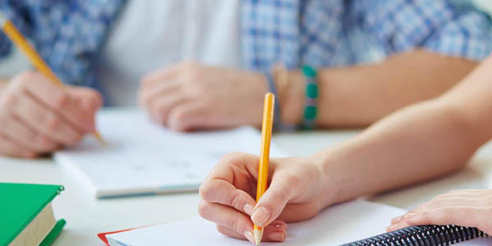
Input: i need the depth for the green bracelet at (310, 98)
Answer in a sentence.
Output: In this image, the depth of the green bracelet at (310, 98) is roughly 39.6 inches.
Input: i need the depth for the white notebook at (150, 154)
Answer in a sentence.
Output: In this image, the depth of the white notebook at (150, 154) is roughly 34.0 inches.
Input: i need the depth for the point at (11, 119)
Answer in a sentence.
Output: In this image, the depth of the point at (11, 119) is roughly 34.7 inches.
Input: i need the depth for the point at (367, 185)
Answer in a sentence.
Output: In this image, the depth of the point at (367, 185) is roughly 29.1 inches.
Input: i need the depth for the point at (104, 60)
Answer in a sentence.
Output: In this image, the depth of the point at (104, 60) is roughly 46.2 inches.
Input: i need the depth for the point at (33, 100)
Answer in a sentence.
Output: In this image, the depth of the point at (33, 100) is roughly 35.1 inches.
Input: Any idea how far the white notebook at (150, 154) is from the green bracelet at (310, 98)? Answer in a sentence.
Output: The straight-line distance between the white notebook at (150, 154) and the green bracelet at (310, 98) is 9.1 inches.
